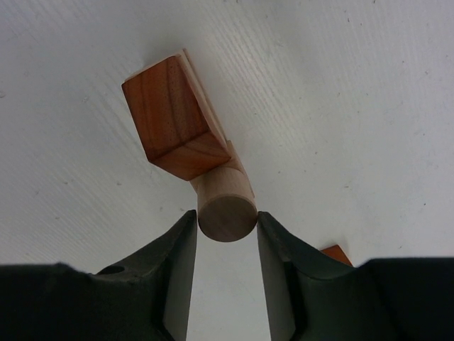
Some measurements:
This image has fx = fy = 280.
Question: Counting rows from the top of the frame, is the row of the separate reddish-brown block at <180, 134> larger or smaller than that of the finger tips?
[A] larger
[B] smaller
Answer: B

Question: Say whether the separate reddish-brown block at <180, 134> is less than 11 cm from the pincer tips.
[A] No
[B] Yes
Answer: B

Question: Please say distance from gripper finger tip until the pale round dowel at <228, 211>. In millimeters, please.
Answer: 16 mm.

